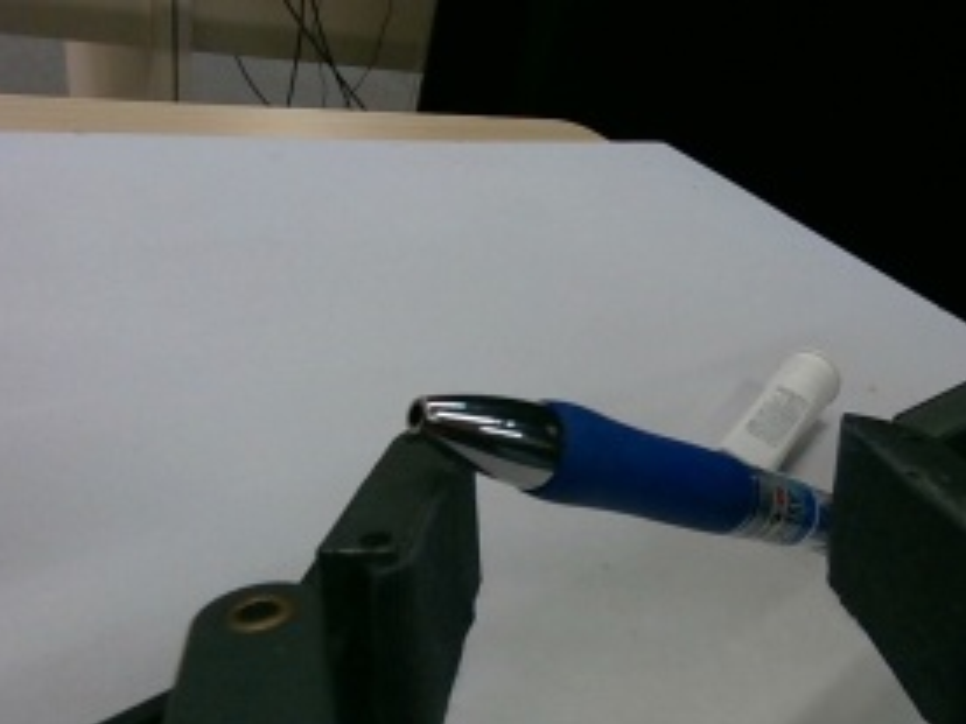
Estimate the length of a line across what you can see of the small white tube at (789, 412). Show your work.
True size ≈ 2.1 cm
Edges: (764, 393), (810, 429)
Size in the image = √((810 − 764)² + (429 − 393)²) = 58 px
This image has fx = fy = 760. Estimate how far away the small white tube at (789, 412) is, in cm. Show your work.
Distance from the camera = focal length × true size ÷ size in the image = 760 × 2.1 ÷ 58 = 27.5 cm
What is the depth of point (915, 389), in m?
0.377
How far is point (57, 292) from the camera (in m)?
0.237
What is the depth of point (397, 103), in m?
1.744
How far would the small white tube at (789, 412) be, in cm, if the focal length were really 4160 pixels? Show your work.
Distance from the camera = focal length × true size ÷ size in the image = 4160 × 2.1 ÷ 58 = 150.6 cm
